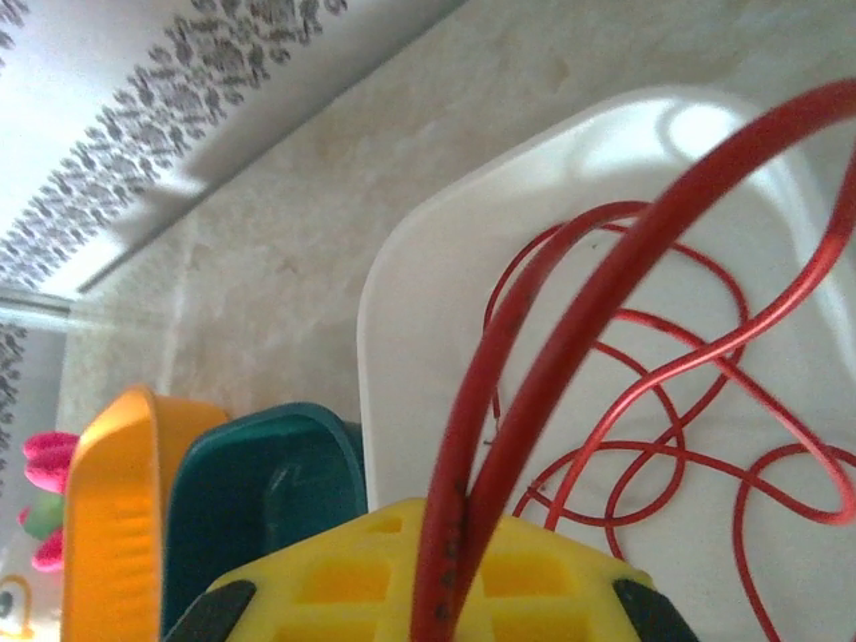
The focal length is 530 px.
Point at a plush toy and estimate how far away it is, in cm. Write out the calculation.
Position in the image: (48, 451)
Edges: (35, 568), (52, 432)
Span in pixels = sqrt((52 - 35)**2 + (568 - 432)**2) = 137 px
Actual span ~ 12.5 cm
Depth = focal length * actual span / span in pixels = 530 * 12.5 / 137 = 48.4 cm
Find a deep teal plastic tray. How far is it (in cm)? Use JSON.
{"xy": [274, 478], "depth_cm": 32.8}
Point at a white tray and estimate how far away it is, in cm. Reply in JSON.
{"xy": [625, 147], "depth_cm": 17.5}
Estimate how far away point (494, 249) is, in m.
0.233
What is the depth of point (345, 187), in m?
0.357
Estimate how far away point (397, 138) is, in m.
0.330
